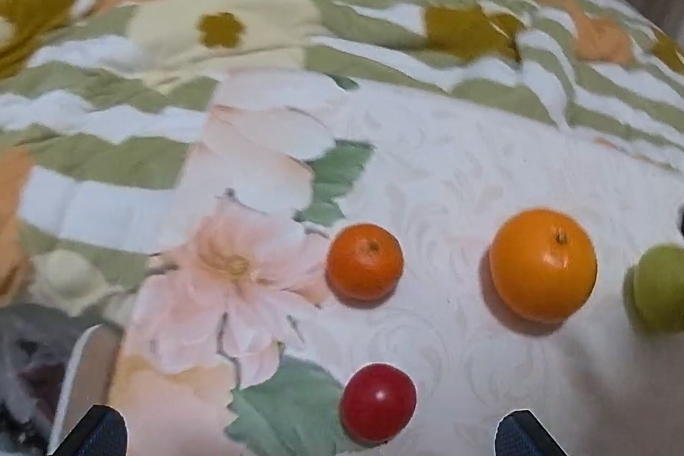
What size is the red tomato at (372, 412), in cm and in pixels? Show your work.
True span ≈ 3.5 cm
Edges: (358, 442), (395, 367)
Apparent span = √((395 - 358)² + (442 - 367)²) = 84 px
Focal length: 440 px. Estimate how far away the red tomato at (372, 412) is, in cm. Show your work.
Depth = focal length · true span / apparent span = 440 · 3.5 / 84 = 18.3 cm
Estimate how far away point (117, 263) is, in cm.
44.7
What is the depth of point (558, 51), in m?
0.552
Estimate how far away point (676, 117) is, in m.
0.607
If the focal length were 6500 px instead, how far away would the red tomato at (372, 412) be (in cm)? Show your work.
Depth = focal length · true span / apparent span = 6500 · 3.5 / 84 = 270.8 cm
